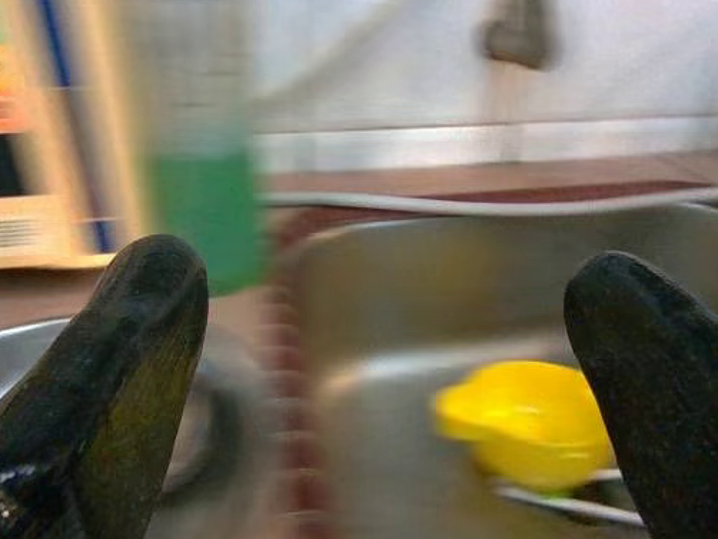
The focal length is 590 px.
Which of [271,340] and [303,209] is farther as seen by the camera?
[303,209]

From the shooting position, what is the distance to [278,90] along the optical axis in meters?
0.456

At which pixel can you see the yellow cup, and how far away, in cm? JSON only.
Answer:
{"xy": [531, 421], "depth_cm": 41.2}

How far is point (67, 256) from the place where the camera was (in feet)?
0.982

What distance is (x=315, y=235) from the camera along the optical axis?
16.22 inches

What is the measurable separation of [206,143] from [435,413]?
0.276 meters

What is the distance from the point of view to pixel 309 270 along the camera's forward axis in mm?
399

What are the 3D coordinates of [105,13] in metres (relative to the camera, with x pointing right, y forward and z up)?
(-0.113, 0.249, 0.114)

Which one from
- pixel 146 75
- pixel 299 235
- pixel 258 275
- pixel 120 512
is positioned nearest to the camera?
pixel 120 512

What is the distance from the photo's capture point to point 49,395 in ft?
0.201

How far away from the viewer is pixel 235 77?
272 mm

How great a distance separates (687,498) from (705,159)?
57.8 cm

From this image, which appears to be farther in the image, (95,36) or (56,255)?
(56,255)

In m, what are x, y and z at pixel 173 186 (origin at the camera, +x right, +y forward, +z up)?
(-0.095, 0.292, 0.043)

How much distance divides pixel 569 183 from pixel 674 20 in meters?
0.179

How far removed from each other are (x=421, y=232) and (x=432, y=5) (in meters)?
0.182

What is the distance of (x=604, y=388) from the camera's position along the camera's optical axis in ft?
0.299

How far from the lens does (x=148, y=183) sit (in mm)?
294
